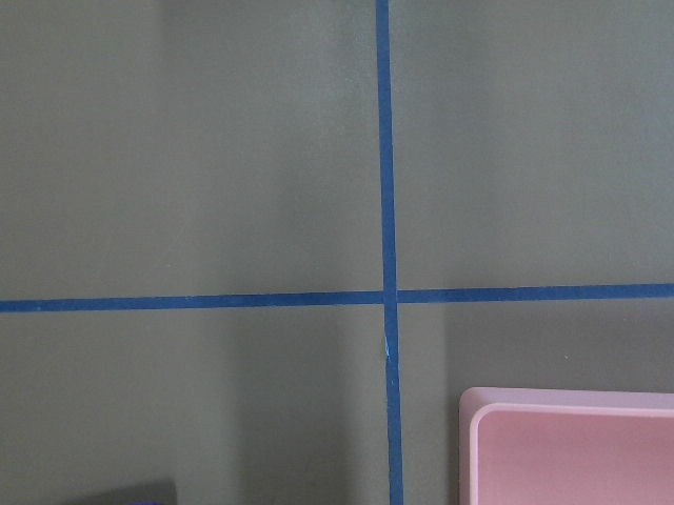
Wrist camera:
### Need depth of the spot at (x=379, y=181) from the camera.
38.5 centimetres

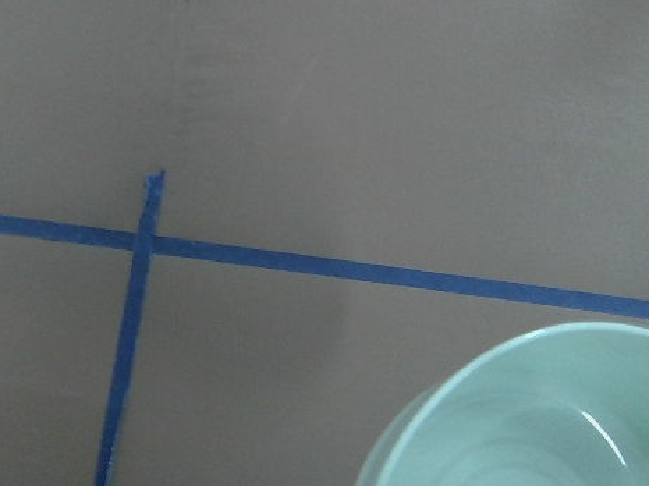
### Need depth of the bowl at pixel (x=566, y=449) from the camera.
21.8 centimetres

